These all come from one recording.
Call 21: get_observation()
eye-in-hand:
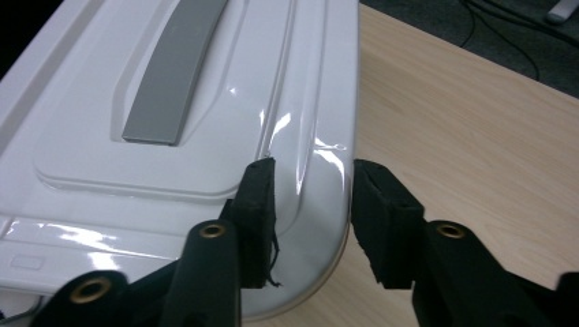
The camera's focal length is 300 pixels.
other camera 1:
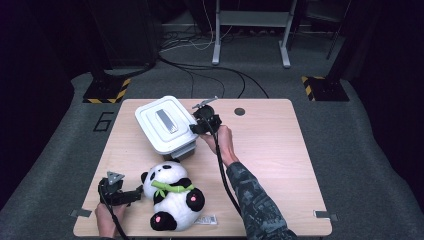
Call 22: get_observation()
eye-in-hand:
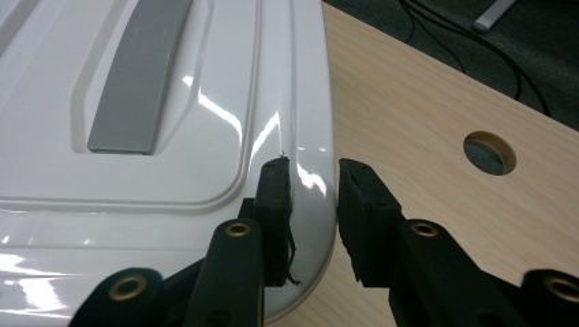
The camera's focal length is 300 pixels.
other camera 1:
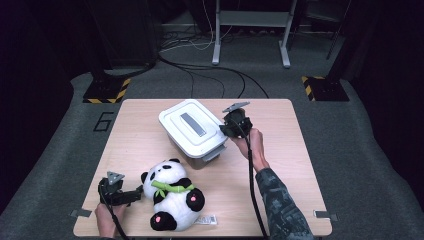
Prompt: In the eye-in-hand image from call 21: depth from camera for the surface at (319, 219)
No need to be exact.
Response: 10 centimetres

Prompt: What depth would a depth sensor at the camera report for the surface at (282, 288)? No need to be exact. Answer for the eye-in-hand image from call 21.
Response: 9 centimetres

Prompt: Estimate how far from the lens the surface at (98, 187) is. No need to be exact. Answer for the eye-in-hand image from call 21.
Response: 12 centimetres

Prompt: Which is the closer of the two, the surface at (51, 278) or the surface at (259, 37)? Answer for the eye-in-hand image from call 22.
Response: The surface at (51, 278)

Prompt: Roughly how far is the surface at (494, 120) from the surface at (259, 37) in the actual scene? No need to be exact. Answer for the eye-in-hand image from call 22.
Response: 27 centimetres

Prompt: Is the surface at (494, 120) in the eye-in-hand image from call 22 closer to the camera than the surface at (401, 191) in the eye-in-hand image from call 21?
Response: No

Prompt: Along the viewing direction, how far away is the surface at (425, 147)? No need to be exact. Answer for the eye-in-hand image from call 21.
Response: 27 centimetres

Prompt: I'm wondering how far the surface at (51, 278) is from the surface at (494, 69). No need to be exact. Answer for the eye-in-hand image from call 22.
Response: 156 centimetres

